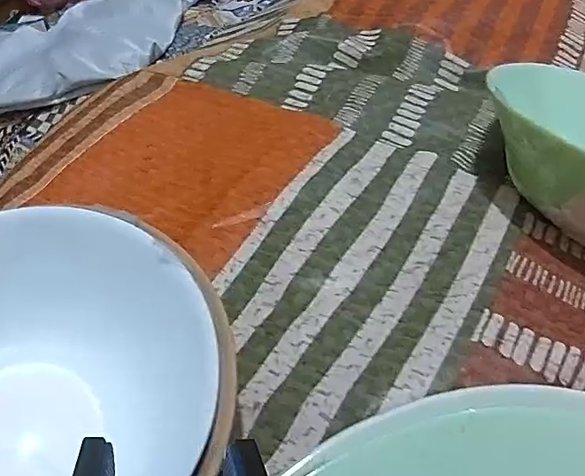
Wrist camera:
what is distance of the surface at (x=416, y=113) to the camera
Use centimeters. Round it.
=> 30 cm.
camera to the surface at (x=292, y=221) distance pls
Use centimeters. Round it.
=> 25 cm.
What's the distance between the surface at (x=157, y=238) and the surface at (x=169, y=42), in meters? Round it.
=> 0.61 m.
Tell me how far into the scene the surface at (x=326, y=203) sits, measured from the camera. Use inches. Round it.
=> 10 in.
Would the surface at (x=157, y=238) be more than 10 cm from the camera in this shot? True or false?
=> True.
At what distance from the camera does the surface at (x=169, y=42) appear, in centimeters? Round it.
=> 70 cm.
